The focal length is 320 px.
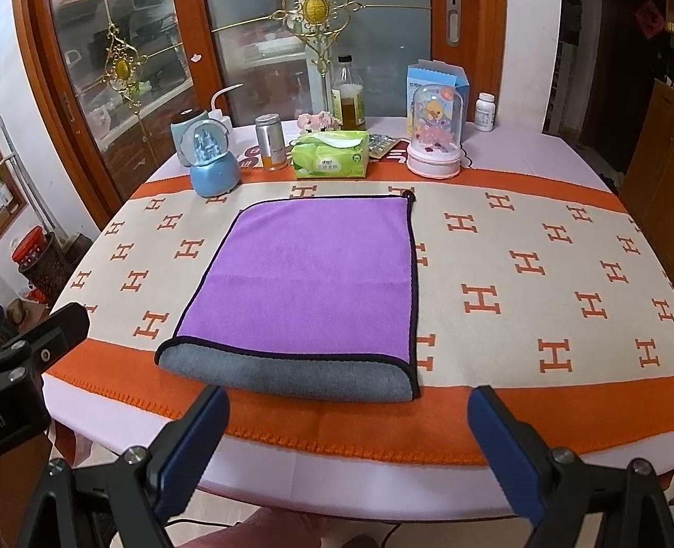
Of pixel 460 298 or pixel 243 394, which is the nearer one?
pixel 243 394

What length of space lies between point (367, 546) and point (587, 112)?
3.827 meters

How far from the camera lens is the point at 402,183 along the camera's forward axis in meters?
0.553

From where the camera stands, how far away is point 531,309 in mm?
347

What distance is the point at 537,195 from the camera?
1.676ft

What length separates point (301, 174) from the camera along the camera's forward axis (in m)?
0.583

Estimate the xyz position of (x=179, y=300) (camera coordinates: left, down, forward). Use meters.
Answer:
(0.226, 0.035, 0.414)

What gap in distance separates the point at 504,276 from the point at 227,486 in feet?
1.367

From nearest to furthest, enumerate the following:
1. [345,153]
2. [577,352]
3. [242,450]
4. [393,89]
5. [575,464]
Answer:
[575,464], [242,450], [577,352], [345,153], [393,89]

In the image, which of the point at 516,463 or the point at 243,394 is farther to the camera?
the point at 243,394

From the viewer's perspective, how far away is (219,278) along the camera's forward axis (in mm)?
428

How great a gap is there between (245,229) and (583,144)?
363.8 centimetres

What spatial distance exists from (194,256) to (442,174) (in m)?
0.457

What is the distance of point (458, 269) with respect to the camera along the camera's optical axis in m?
0.404

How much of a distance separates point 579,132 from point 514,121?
2.830 meters

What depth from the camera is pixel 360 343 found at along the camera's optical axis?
1.111ft

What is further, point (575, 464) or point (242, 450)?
point (242, 450)

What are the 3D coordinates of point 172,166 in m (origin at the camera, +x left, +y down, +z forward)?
(0.446, -0.299, 0.751)

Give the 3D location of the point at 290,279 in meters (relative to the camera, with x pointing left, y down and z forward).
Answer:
(0.061, 0.007, 0.412)

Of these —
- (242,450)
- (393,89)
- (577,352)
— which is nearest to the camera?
(242,450)

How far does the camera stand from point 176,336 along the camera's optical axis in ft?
1.202

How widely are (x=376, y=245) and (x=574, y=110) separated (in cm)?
345.8

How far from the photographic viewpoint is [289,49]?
73.3 cm
